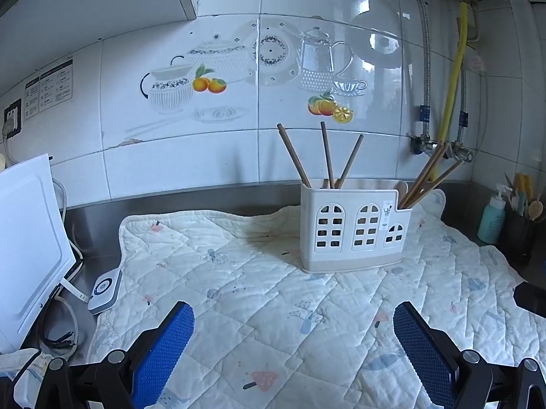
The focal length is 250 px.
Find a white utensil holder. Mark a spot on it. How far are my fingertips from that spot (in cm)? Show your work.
Where the fingertips would meet: pixel (293, 298), depth ~ 13.1 cm
White utensil holder: pixel (355, 226), depth ~ 37.8 cm
Ahead = object depth - fingertip depth = 37.8 - 13.1 = 24.7 cm
Right of the fingertips ~ 9.5 cm
Down from the fingertips ~ -4.5 cm
Total distance = sqrt(ahead**2 + right**2 + down**2) = sqrt(24.7**2 + 9.5**2 + (-4.5)**2) = 26.8 cm
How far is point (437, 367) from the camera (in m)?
0.062
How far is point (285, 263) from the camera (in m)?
0.430
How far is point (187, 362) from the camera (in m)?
0.235
